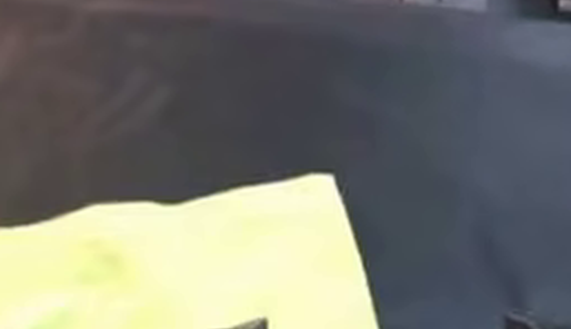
Query: For the spot at pixel 343,238 and the spot at pixel 238,61, whose distance to the camera is larger?
Result: the spot at pixel 238,61
Query: For the spot at pixel 489,278 and the spot at pixel 445,132, whose distance to the camera is larger?
Result: the spot at pixel 445,132
Query: For the spot at pixel 281,187 and the spot at pixel 207,87, whose distance to the camera is larger?
Result: the spot at pixel 207,87
Query: What's the depth to the spot at pixel 114,261?
Result: about 267 millimetres
